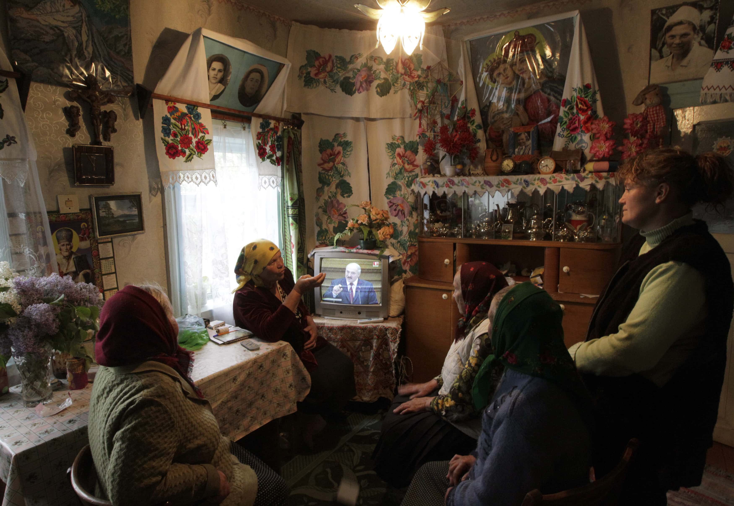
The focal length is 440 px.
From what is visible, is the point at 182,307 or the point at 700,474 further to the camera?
the point at 182,307

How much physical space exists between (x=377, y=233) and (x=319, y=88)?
121cm

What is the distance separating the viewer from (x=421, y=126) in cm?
324

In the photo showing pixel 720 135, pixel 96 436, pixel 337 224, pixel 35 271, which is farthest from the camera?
pixel 337 224

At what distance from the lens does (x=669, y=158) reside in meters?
1.43

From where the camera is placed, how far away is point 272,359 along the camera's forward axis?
216cm

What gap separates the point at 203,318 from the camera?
2570mm

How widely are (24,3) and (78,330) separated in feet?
4.34

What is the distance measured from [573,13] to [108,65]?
2611mm

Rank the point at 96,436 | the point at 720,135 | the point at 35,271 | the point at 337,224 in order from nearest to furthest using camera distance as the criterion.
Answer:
the point at 96,436 < the point at 35,271 < the point at 720,135 < the point at 337,224

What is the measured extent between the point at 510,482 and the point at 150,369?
40.3 inches

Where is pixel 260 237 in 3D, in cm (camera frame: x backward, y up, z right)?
(-317, 11, -77)

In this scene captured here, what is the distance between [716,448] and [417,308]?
1911mm

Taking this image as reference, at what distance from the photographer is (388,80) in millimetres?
3264

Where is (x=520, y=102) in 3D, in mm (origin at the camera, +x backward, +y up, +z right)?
(-2963, 1012, 1034)

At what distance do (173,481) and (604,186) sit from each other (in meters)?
2.56

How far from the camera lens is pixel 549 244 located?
8.87 feet

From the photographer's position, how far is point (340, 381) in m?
2.56

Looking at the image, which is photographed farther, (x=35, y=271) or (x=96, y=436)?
(x=35, y=271)

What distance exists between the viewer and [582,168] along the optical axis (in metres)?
2.66

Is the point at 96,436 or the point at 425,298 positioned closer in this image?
the point at 96,436

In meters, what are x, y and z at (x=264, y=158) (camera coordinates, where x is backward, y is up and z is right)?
(-3.05, 0.65, -0.71)

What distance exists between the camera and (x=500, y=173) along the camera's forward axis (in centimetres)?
286
